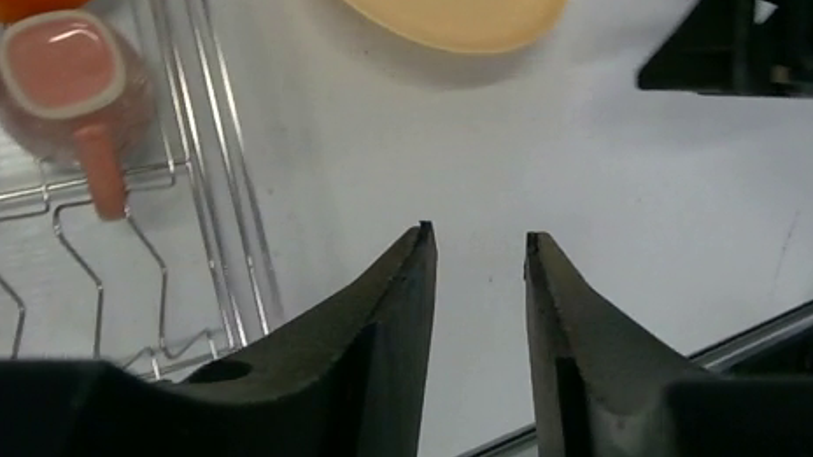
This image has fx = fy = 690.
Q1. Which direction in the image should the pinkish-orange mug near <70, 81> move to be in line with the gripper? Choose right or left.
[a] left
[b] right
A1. [b] right

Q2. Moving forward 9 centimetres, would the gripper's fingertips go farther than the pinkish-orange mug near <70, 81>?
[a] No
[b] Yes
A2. [a] No

